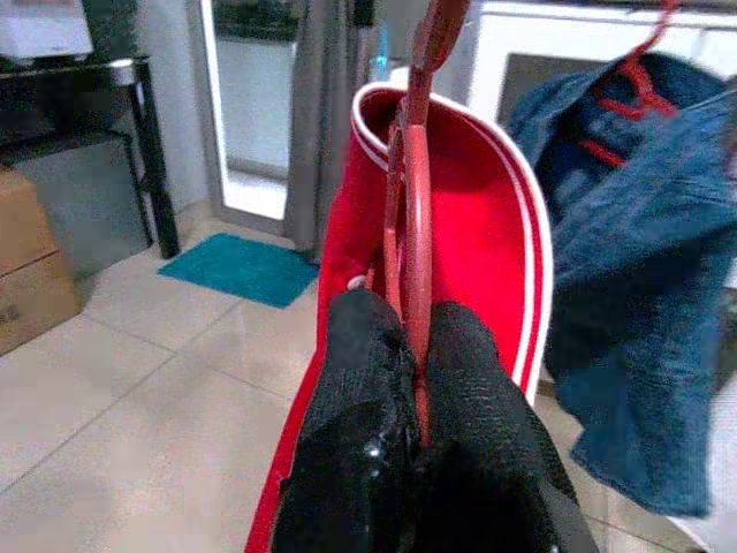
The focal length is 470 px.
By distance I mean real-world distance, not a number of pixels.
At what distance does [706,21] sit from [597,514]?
84.2cm

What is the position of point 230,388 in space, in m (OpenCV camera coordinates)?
(-0.322, 0.266, 1.053)

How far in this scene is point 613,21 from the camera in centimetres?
71.7

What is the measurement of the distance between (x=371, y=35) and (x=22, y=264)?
40.93 inches

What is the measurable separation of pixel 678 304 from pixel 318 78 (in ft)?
3.398

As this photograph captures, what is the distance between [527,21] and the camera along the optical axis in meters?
0.765

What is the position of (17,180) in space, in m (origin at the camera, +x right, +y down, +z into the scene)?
(-0.848, -0.222, 1.091)

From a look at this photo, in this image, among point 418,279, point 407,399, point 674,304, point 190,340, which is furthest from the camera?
point 190,340

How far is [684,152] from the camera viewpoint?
32.3 centimetres

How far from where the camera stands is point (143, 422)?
970 millimetres

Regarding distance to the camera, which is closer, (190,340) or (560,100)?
(560,100)

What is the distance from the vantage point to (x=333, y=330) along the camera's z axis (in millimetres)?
79

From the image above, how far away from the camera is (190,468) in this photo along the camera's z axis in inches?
35.12

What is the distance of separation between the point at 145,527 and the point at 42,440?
315 mm

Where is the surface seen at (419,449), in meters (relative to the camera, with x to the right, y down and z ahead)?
(0.007, 0.024, 0.063)

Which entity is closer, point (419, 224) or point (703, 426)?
point (419, 224)

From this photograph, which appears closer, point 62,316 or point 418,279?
point 418,279

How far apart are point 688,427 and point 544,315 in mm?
323

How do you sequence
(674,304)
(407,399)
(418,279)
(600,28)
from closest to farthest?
(407,399), (418,279), (674,304), (600,28)

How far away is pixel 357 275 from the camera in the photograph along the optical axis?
176 millimetres

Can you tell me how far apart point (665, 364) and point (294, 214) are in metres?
1.138

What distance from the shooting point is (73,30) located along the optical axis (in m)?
1.096

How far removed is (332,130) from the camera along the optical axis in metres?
1.219
